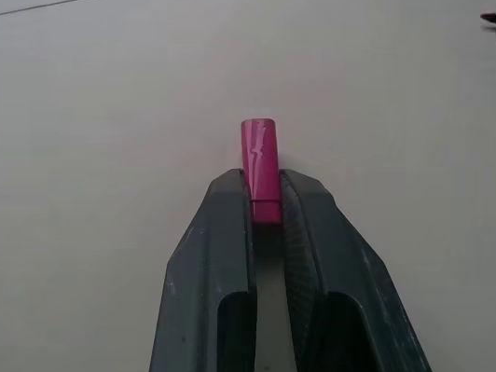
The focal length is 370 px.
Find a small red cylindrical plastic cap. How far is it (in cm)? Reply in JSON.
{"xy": [258, 132], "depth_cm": 9.9}
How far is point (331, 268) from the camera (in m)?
0.062
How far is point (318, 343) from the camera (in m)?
0.062
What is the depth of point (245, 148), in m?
0.099
